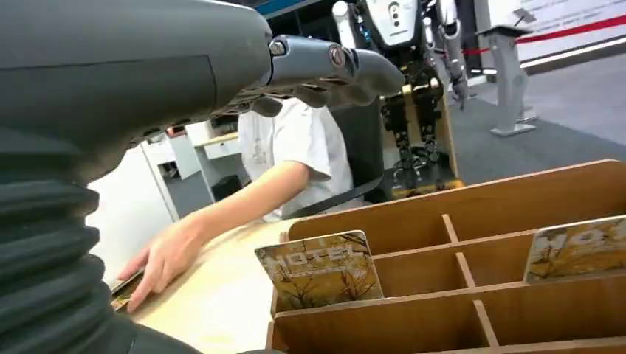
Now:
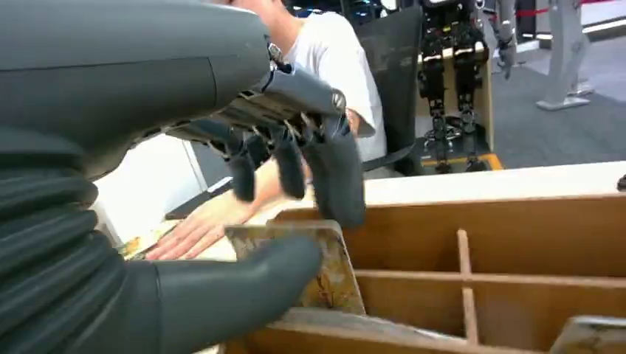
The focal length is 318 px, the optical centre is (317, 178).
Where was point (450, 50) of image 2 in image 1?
[409, 86]
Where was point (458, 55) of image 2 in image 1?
[417, 91]
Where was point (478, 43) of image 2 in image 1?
[433, 79]
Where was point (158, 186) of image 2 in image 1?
[134, 232]
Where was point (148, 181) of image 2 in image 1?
[123, 228]
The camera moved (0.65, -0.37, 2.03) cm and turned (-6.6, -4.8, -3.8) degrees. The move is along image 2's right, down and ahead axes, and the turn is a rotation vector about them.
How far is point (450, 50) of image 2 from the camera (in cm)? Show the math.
Match in image 1: (409, 86)
Lens distortion: small
Corrected for the turn = (409, 86) rotated by (6.6, 4.8, 3.8) degrees = (451, 49)
Parallax in x = 451 − 450 = 1 px, too small to triangulate
Depth ≈ 179.4 cm
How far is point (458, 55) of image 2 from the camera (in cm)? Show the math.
Match in image 1: (417, 91)
Lens distortion: small
Corrected for the turn = (417, 91) rotated by (6.6, 4.8, 3.8) degrees = (459, 55)
Parallax in x = 459 − 458 = 1 px, too small to triangulate
Depth ≈ 176.4 cm
